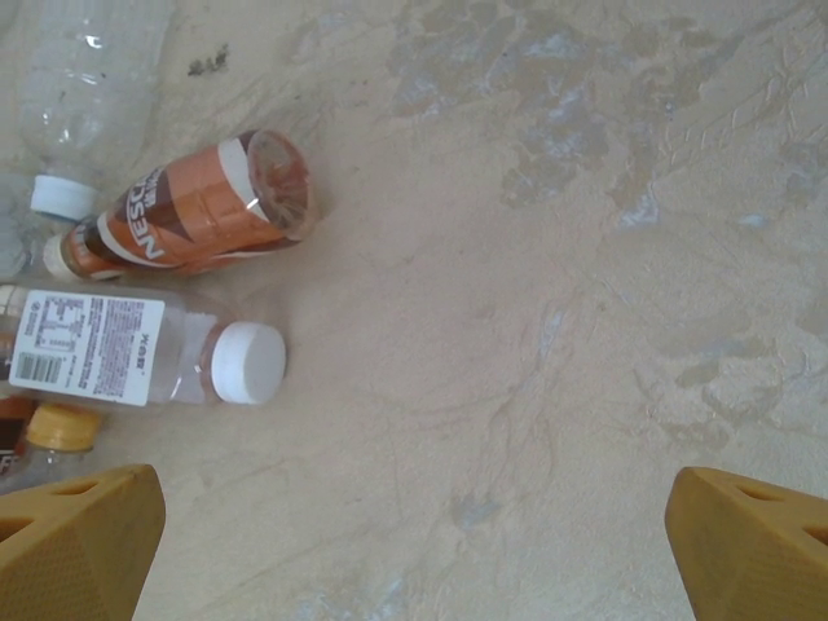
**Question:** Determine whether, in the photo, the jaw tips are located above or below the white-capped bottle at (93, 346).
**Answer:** Below.

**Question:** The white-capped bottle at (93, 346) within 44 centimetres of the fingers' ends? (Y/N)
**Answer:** Y.

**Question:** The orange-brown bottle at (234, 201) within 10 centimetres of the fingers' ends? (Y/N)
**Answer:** N.

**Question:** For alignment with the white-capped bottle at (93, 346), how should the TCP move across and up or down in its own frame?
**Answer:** Left 16.6 centimetres, down 6.3 centimetres.

